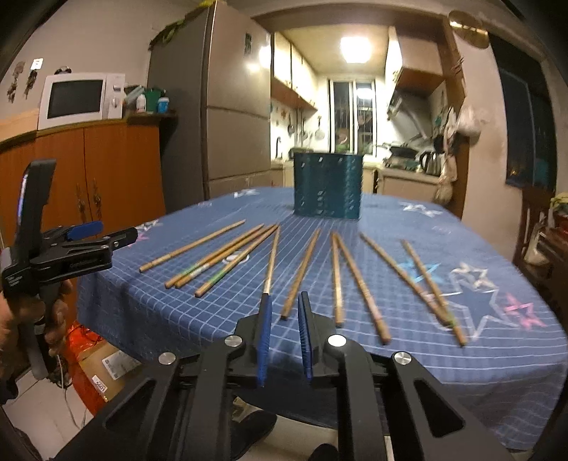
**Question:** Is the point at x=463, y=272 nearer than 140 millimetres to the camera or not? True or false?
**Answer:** false

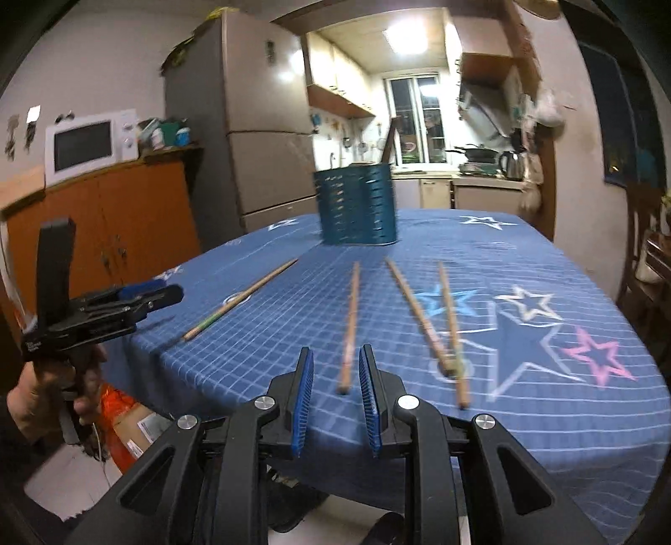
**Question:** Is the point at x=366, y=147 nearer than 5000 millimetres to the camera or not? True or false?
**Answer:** true

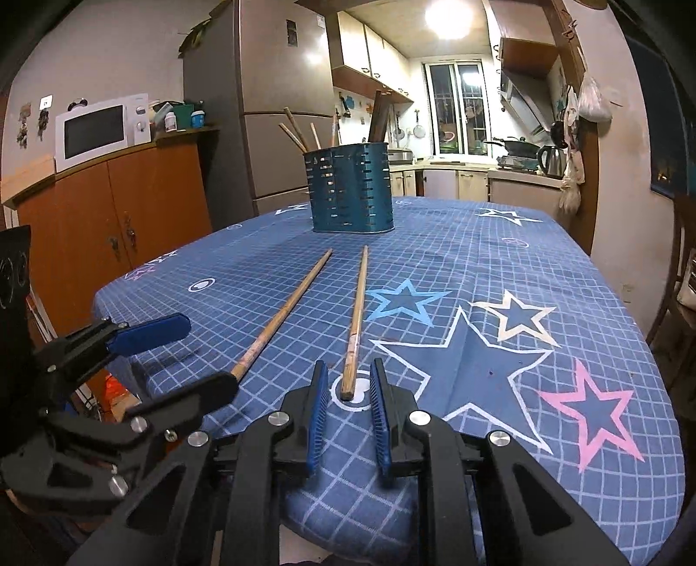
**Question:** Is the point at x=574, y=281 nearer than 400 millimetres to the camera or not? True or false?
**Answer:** true

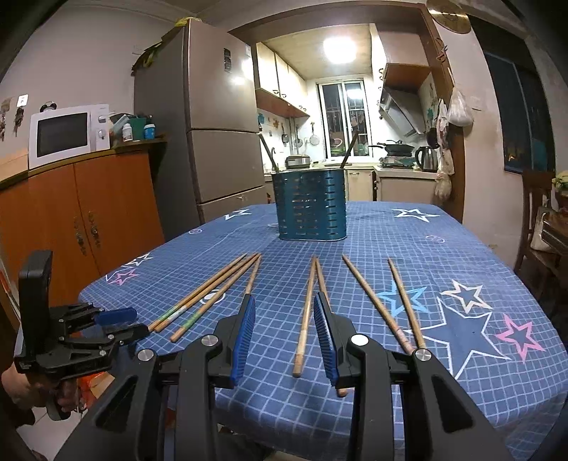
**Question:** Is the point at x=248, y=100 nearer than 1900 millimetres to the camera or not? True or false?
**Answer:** true

